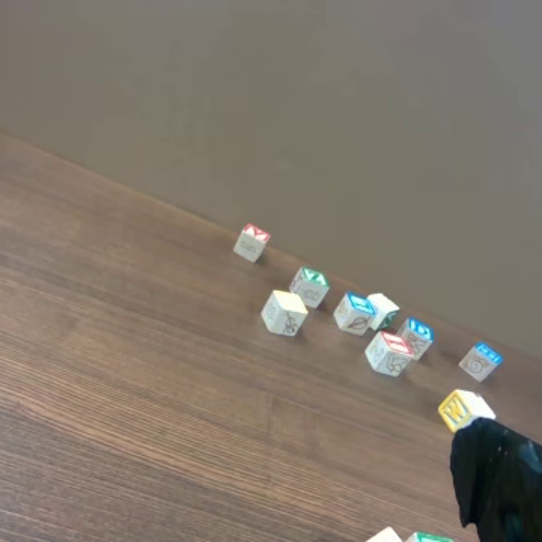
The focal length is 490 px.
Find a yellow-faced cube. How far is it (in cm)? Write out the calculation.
Location: (464, 407)
Opposite edges: (441, 415), (484, 402)
Apparent size = √((484 − 441)² + (415 − 402)²) = 45 px
True size ≈ 4.0 cm
Distance from the camera = focal length × true size / apparent size = 490 × 4.0 / 45 = 43.6 cm
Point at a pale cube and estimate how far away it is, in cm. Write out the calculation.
Location: (283, 310)
Opposite edges: (274, 331), (293, 294)
Apparent size = √((293 − 274)² + (331 − 294)²) = 42 px
True size ≈ 4.1 cm
Distance from the camera = focal length × true size / apparent size = 490 × 4.1 / 42 = 47.8 cm
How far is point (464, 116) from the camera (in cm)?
54.8
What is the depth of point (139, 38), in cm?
54.5
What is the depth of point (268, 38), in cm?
53.2
